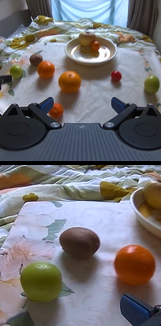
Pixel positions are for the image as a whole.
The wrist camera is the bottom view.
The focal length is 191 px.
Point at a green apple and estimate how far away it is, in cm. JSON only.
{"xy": [41, 281], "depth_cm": 21.6}
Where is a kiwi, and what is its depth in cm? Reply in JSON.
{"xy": [79, 242], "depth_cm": 26.6}
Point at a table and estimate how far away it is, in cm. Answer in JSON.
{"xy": [84, 217], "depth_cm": 36.9}
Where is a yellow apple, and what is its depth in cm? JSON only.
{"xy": [158, 194], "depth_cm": 32.9}
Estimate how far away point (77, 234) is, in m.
0.272
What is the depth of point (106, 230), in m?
0.333
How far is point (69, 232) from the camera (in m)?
0.279
